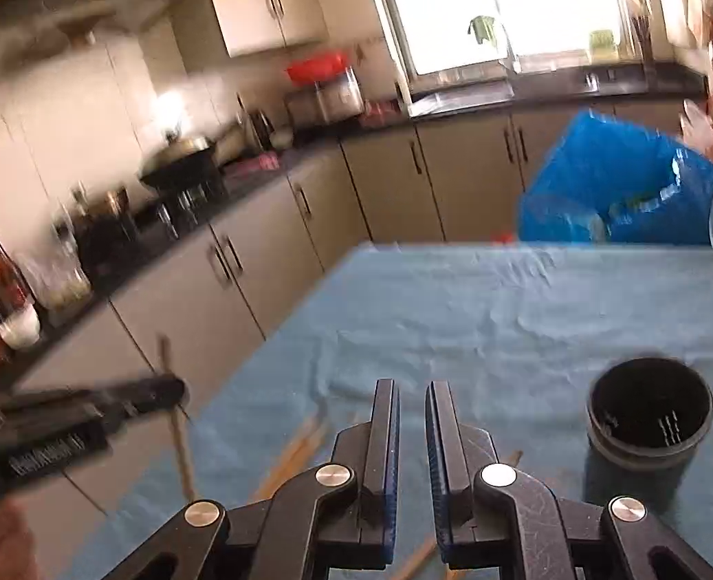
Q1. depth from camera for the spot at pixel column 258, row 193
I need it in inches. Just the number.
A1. 53.3

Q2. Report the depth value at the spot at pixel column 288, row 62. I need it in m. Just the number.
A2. 2.123

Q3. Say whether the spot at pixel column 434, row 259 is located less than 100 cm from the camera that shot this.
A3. yep

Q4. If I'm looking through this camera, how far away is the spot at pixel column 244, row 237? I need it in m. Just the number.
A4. 1.313

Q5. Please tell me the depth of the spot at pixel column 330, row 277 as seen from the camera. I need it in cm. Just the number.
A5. 68.2

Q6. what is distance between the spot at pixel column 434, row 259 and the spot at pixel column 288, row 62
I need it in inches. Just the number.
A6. 79.1

